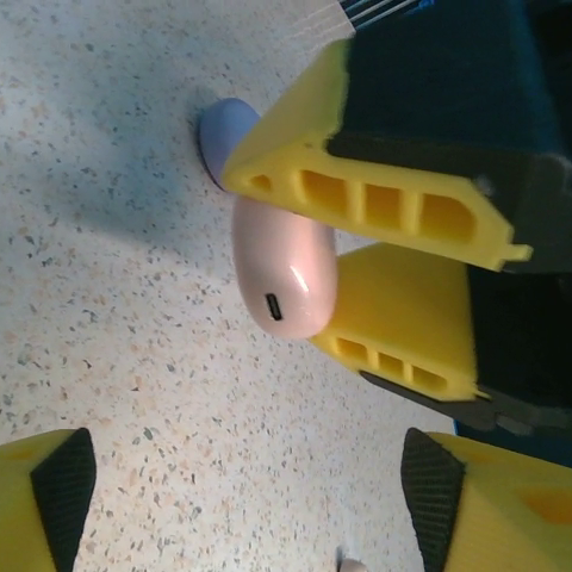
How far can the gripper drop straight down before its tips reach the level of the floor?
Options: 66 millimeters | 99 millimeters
66 millimeters
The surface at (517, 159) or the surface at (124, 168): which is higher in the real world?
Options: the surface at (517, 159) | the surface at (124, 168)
the surface at (517, 159)
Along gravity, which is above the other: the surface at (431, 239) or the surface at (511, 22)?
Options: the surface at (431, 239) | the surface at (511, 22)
the surface at (511, 22)
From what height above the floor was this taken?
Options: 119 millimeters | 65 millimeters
119 millimeters
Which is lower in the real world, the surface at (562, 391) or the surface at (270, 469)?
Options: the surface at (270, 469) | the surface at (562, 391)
the surface at (270, 469)
